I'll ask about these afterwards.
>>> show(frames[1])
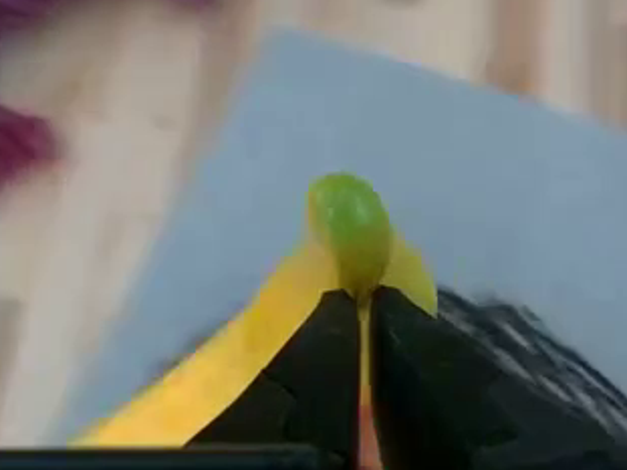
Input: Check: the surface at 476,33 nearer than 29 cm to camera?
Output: No
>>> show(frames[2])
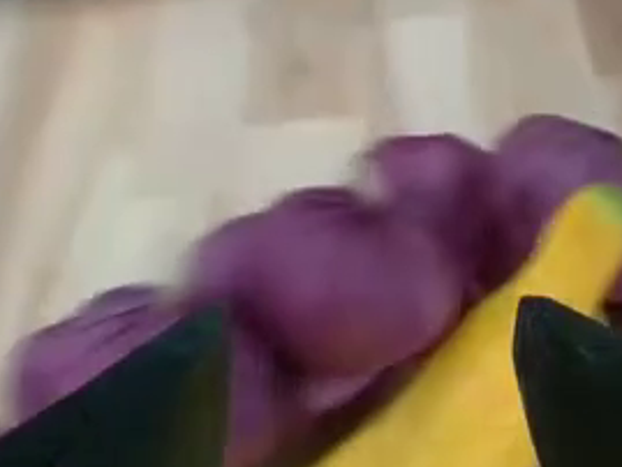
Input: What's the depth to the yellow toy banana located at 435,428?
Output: 17.5 cm
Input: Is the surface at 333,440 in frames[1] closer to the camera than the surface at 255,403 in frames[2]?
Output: Yes
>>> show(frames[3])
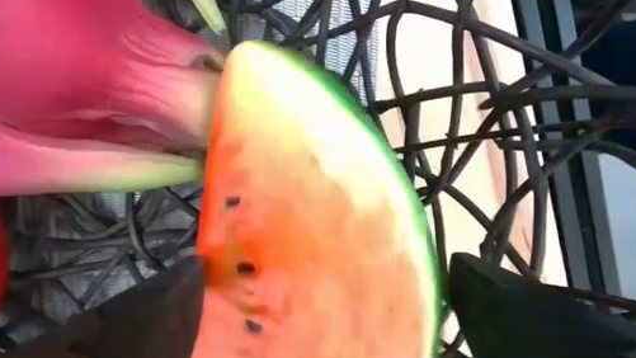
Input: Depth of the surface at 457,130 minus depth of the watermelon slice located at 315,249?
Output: 7.6 cm
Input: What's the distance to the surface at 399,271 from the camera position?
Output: 9.3 cm
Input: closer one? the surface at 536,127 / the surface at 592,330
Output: The surface at 592,330
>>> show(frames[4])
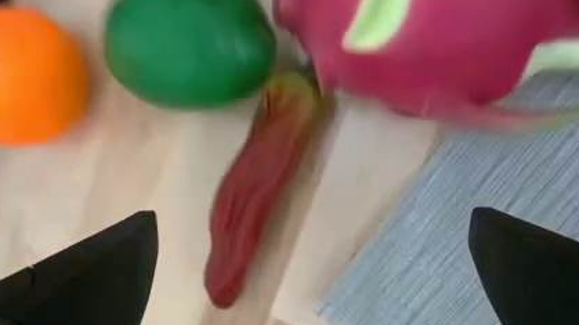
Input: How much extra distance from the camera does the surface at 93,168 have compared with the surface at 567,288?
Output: 18.0 cm
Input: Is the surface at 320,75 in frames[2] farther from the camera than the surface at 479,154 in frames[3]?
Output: Yes
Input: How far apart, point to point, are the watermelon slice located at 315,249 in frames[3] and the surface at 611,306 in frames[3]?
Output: 15.9 cm
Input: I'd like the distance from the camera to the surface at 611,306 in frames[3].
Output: 18.3 cm
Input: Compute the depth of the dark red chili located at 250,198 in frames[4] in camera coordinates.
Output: 22.0 cm
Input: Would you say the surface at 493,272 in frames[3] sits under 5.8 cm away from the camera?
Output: No
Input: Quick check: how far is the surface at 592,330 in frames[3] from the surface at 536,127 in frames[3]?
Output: 12.7 cm
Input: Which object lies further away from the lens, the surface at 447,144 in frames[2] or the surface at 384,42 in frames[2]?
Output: The surface at 384,42 in frames[2]
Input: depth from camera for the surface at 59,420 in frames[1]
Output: 45.3 cm
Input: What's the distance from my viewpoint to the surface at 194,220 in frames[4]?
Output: 24.7 cm
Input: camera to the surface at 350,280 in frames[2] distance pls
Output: 16.2 cm
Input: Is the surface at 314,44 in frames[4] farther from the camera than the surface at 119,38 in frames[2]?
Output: No
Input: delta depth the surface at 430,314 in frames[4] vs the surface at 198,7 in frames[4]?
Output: 3.9 cm
